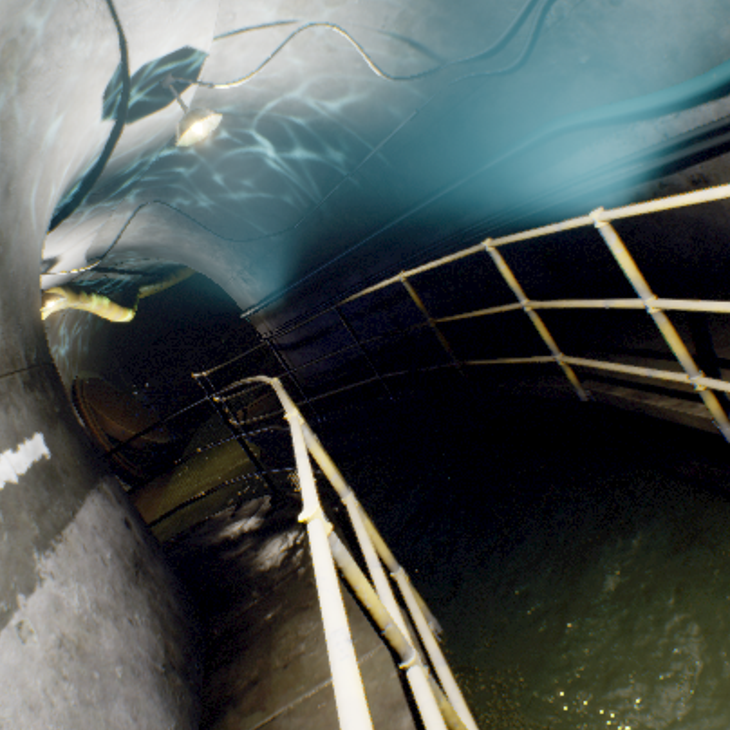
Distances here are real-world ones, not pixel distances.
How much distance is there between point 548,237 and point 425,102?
174cm

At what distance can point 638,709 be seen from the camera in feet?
10.9

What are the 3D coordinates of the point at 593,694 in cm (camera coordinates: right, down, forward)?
(120, 177, 350)

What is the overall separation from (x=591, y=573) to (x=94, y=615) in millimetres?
3200

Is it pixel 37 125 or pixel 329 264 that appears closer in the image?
pixel 37 125

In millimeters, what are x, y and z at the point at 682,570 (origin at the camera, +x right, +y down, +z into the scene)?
(1875, 1218, 3935)

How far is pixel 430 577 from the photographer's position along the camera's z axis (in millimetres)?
5191

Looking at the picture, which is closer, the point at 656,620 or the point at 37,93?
the point at 37,93

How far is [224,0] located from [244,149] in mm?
2633

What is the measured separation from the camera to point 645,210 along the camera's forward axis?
8.50ft

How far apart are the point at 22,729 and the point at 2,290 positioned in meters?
2.40

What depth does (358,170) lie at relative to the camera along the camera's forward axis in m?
6.83

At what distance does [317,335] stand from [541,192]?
14.2ft

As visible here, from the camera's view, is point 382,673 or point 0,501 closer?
point 0,501

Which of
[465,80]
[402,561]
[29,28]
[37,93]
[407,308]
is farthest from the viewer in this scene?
[407,308]

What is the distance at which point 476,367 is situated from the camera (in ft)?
19.7

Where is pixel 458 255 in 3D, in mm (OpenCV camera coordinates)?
(673, -846, 4478)

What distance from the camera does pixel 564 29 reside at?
4131 millimetres

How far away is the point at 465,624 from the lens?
4481 mm

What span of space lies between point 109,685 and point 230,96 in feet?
17.3

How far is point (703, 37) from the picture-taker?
11.4 feet

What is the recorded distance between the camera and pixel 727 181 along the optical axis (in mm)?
4066

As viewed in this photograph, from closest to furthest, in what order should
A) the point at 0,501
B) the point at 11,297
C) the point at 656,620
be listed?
the point at 0,501 < the point at 11,297 < the point at 656,620
